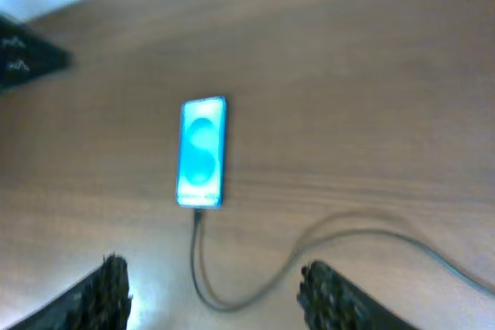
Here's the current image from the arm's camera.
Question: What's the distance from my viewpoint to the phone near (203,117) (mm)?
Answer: 442 mm

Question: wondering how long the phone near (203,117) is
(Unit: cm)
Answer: 16.3 cm

